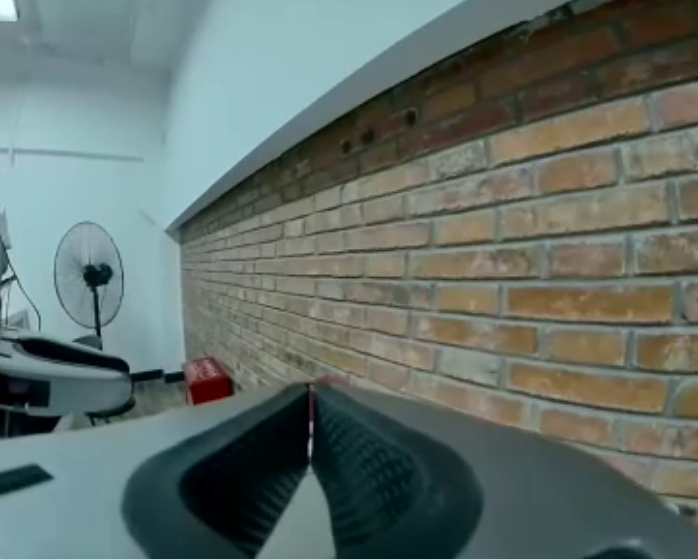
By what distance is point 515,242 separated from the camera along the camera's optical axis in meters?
0.402

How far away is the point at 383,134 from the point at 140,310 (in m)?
2.538

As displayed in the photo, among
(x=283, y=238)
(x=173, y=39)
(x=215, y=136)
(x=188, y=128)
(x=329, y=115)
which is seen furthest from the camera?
(x=173, y=39)

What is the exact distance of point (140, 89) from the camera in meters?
1.945

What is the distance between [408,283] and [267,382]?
2.430 feet

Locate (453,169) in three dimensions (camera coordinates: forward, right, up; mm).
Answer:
(460, 180, 181)

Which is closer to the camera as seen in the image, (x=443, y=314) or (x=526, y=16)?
(x=526, y=16)

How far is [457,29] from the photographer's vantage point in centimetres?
31.4

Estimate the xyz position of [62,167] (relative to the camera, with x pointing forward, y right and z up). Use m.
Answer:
(1.649, -2.381, 0.855)

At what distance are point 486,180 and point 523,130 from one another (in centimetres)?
9.4

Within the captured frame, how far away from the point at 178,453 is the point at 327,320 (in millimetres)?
689

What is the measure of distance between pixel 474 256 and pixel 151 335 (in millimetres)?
2679

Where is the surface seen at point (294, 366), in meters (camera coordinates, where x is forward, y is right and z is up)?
(0.888, -0.163, -0.271)

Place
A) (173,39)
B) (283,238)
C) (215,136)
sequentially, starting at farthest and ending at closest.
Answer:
(173,39) > (215,136) > (283,238)

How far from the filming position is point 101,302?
67.92 inches

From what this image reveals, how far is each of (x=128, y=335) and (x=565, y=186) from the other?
2.881 meters

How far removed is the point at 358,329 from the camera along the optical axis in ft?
2.180

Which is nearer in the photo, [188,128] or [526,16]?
[526,16]

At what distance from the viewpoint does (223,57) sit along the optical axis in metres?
0.913

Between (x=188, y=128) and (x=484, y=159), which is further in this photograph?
(x=188, y=128)

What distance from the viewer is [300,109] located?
537mm

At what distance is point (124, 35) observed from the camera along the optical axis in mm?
1607

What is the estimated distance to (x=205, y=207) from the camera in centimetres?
159.7
